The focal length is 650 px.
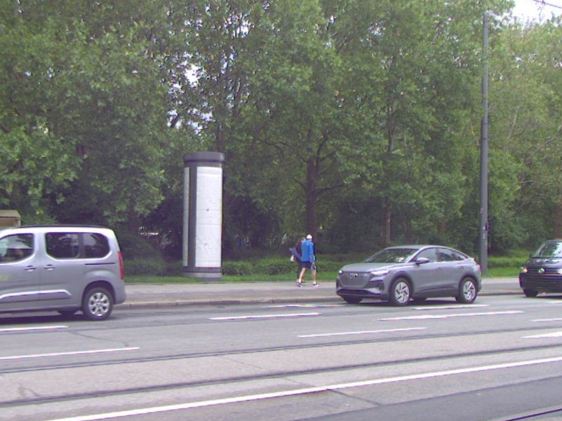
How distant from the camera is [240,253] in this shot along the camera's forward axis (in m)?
31.4

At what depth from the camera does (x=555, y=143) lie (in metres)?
46.7

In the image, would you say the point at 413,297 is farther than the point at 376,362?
Yes

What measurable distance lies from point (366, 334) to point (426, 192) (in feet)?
76.3

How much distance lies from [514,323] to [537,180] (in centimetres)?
4103

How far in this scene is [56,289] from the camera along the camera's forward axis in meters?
11.8

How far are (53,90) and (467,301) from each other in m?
13.4

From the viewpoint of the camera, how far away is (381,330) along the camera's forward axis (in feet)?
36.8

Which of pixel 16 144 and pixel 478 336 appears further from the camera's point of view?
pixel 16 144

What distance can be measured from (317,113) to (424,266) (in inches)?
475

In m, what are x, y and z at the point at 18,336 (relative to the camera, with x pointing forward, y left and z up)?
(8.98, 3.83, -1.78)

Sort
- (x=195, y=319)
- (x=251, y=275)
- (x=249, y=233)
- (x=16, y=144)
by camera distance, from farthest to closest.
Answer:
(x=249, y=233), (x=251, y=275), (x=16, y=144), (x=195, y=319)

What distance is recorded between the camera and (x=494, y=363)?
836 cm

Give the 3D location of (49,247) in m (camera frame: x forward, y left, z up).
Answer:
(11.80, 4.38, -0.66)

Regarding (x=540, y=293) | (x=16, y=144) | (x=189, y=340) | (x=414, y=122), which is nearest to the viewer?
(x=189, y=340)

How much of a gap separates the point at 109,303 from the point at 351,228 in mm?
26724

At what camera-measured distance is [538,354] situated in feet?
30.5

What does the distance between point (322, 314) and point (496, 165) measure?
2479 cm

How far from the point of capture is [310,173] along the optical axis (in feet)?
121

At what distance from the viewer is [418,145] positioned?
3304 cm

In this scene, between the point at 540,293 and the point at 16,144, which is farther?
the point at 540,293

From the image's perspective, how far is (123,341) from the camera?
8815mm

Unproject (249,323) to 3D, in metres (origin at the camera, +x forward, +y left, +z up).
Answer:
(11.48, 0.56, -1.91)
